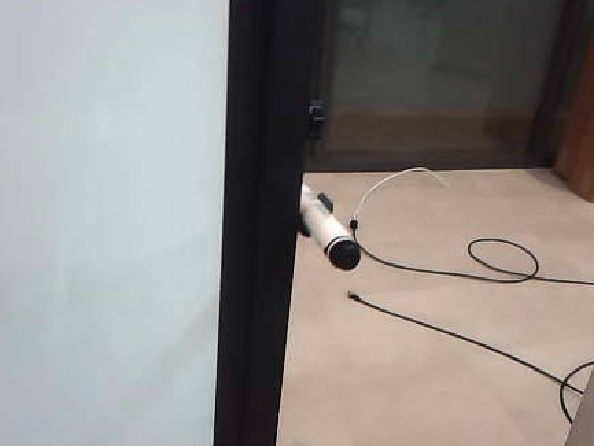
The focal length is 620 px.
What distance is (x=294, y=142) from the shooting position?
0.970 ft

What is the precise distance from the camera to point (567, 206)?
252.6 cm

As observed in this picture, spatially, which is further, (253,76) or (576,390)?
(576,390)

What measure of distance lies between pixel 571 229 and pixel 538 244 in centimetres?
23.5

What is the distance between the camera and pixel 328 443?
1263 millimetres

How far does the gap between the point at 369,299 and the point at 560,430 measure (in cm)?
61.5

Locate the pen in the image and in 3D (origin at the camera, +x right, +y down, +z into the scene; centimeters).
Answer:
[331,232], at (1.6, 0.4, 29.0)

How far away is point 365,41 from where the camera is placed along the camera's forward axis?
2318mm

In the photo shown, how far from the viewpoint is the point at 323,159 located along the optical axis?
8.179 ft

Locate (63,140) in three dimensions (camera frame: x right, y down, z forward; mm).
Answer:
(-101, -36, 283)

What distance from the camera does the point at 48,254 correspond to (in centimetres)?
30.5

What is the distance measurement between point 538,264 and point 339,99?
954 millimetres

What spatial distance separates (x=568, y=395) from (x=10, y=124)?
1.476 meters

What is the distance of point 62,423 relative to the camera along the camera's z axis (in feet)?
1.160

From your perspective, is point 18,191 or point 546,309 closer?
point 18,191

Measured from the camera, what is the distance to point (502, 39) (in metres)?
2.493

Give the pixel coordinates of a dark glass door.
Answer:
(450,39)

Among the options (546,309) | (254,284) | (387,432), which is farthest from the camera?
(546,309)

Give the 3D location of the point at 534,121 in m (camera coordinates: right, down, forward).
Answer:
(1.054, -0.452, 2.721)
